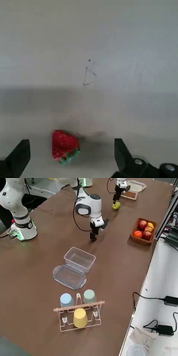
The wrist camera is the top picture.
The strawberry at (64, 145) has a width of 3.1 cm.
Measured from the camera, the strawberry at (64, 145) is 15.6 cm away.
